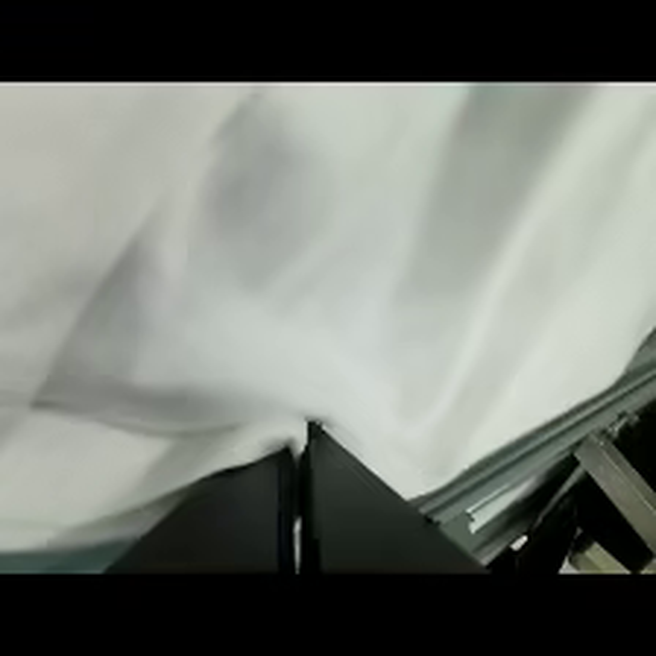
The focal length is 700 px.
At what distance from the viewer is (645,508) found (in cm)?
39.1

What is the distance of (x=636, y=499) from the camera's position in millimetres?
394
